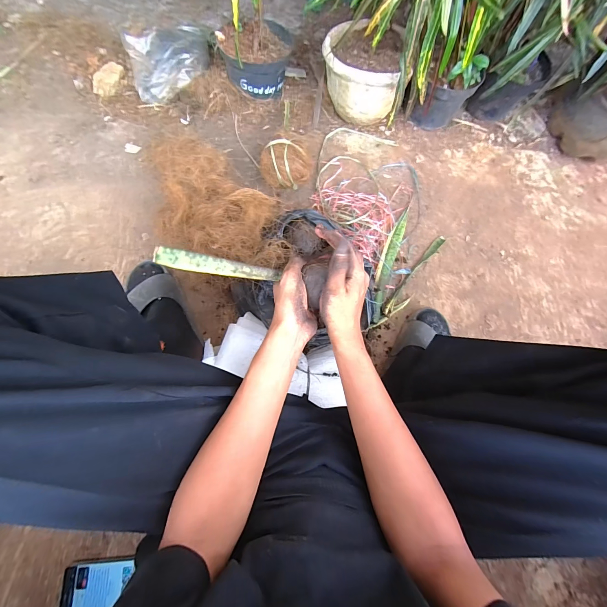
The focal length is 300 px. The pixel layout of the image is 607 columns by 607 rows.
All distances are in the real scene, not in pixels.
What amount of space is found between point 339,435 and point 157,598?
8.93 inches

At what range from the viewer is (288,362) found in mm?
347

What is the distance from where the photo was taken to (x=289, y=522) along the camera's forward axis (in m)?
0.296

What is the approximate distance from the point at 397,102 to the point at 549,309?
0.603 m

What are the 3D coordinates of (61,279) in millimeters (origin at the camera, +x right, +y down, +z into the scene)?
(-301, -30, 372)

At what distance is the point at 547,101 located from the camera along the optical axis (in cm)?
89.1

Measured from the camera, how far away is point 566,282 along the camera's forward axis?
74.5 cm

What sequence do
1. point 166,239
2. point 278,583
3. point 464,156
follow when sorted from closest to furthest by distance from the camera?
point 278,583 → point 166,239 → point 464,156

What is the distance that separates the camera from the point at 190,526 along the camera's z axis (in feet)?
0.878

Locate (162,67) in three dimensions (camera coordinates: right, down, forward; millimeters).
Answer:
(-353, -590, 747)

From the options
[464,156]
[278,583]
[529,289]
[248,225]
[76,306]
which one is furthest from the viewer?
[464,156]

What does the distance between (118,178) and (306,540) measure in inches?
32.69

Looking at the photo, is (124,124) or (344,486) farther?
(124,124)

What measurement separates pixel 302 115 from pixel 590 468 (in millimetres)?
895

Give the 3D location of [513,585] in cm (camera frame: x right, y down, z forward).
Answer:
(37.3, 50.0, 52.9)

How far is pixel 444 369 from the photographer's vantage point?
1.533 feet

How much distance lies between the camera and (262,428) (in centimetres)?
32.0

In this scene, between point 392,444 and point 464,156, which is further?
point 464,156

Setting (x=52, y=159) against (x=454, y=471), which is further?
(x=52, y=159)

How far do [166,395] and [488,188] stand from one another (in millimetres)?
901

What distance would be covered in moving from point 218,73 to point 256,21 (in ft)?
0.551

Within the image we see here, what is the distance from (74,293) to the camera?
372 millimetres

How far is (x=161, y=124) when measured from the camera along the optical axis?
780 mm
